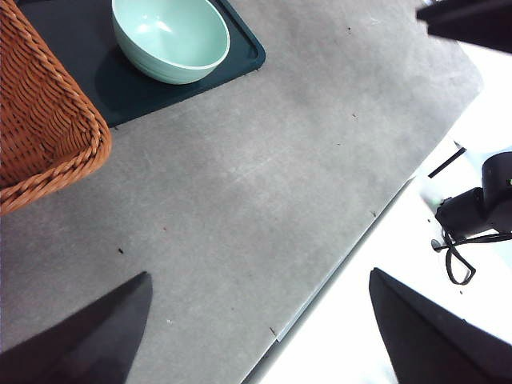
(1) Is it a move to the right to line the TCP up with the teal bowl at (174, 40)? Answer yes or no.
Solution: no
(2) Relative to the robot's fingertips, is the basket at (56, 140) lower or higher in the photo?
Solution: higher
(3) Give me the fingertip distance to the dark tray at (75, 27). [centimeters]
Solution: approx. 37.6 centimeters
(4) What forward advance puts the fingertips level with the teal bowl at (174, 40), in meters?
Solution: approx. 0.358 meters
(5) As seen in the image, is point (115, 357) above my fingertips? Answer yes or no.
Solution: no
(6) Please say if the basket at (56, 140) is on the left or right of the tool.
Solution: left
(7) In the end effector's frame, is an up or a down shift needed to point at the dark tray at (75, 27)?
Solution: up
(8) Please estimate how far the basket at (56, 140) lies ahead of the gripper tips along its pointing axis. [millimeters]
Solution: approx. 189 millimeters
